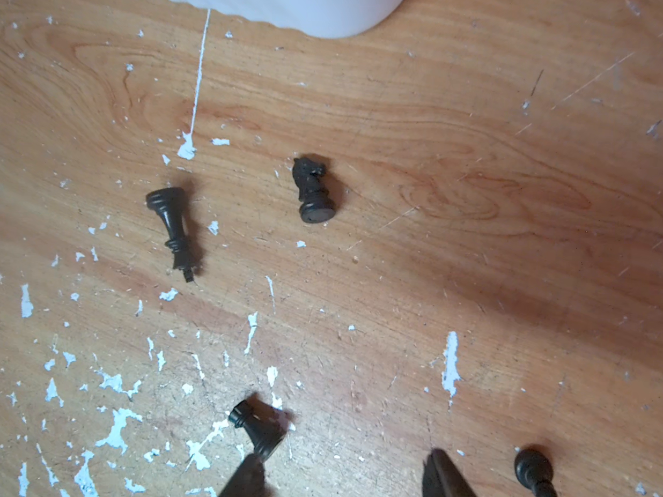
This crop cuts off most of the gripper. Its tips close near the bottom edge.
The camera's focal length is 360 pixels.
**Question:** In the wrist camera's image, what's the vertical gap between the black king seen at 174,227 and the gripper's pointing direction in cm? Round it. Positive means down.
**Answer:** -2

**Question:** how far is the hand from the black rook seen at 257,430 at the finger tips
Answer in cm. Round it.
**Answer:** 10

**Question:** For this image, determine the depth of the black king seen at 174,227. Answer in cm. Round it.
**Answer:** 19

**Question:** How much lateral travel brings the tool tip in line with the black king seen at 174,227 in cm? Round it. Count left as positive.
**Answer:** +9

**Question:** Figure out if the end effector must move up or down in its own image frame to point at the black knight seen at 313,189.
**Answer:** up

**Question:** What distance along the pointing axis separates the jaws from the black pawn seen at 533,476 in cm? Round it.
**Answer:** 4

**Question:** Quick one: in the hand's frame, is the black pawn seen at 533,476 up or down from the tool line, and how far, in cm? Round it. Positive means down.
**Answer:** +6

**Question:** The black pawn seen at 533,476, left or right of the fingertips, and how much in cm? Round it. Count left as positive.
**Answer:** -8

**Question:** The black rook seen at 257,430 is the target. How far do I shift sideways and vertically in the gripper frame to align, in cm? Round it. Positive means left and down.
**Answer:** [+5, +6]

